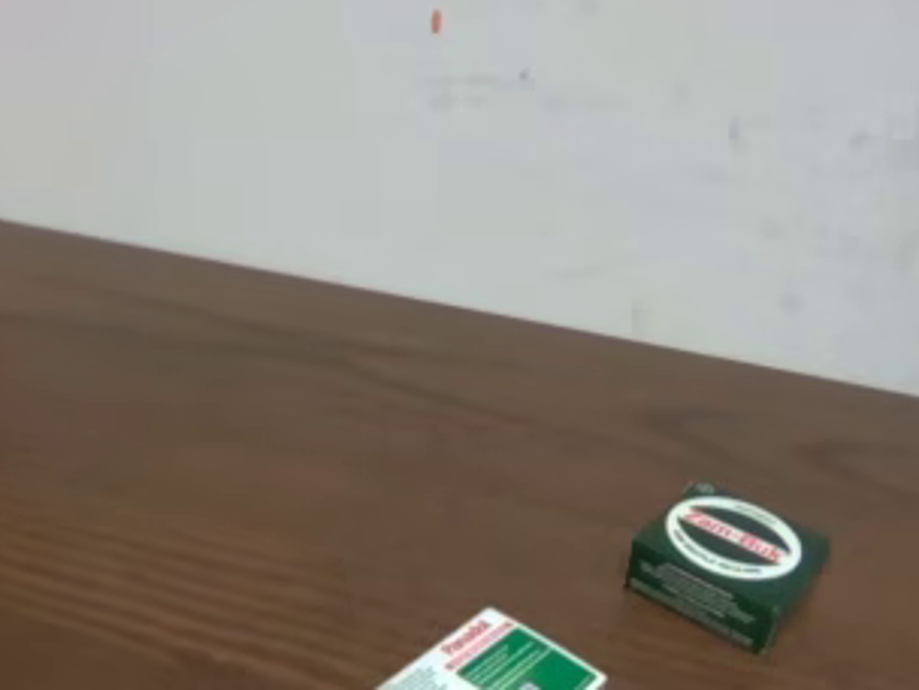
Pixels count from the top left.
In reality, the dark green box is 2.6 inches wide.
